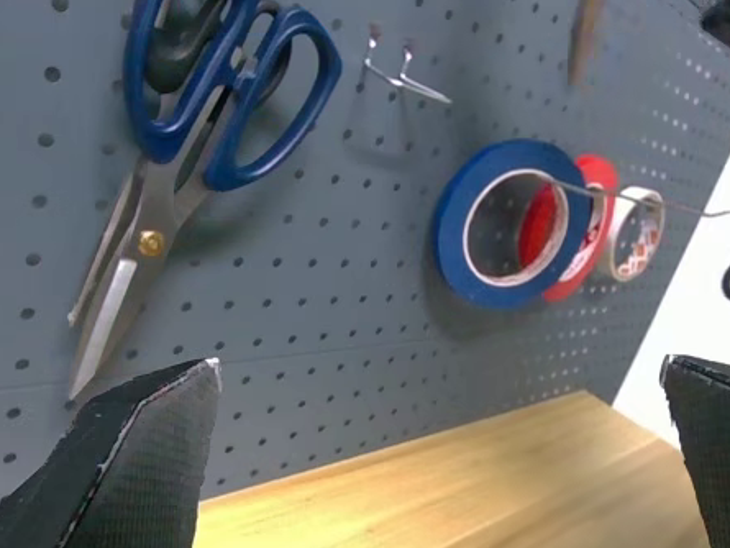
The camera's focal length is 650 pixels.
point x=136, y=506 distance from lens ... 7.1 centimeters.
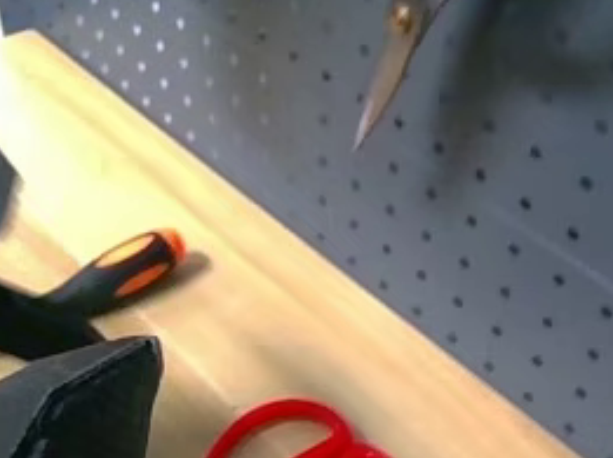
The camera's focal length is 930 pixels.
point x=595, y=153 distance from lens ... 32.8 centimeters.
